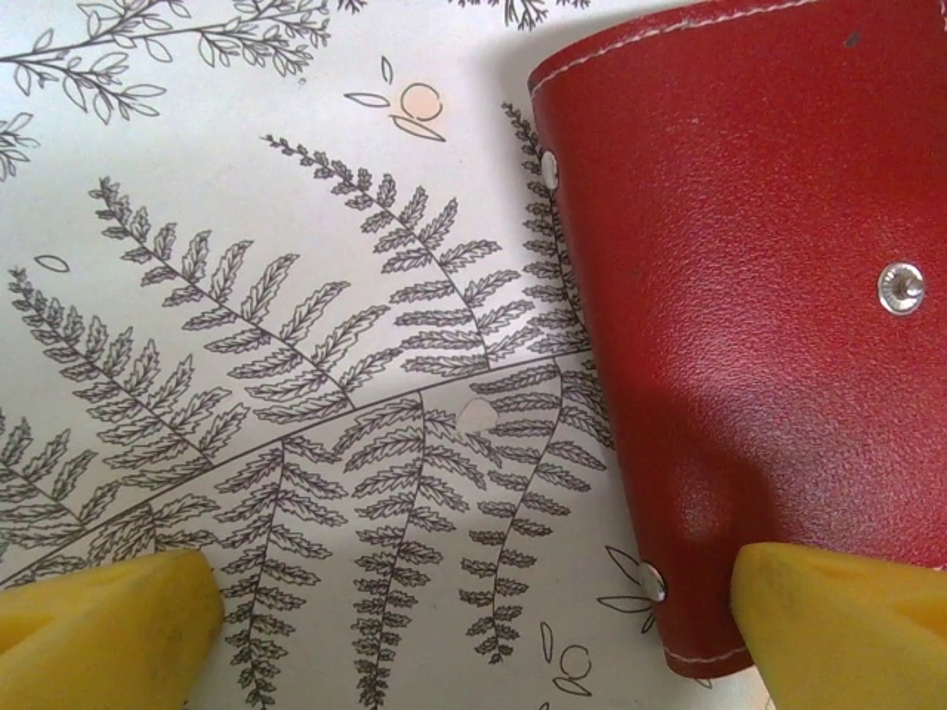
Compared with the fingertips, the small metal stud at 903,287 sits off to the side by 6.8 cm right.
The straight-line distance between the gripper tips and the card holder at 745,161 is 7.7 cm.
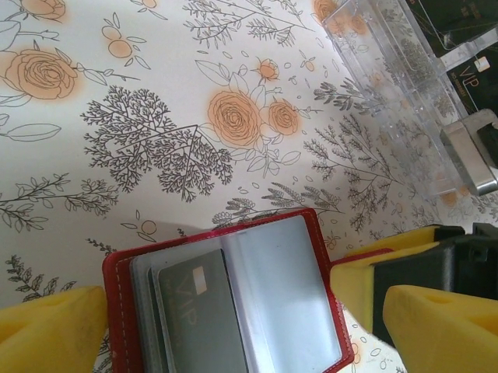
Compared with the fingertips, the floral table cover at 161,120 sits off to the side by 5.4 cm left.
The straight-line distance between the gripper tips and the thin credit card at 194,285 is 6.2 cm.
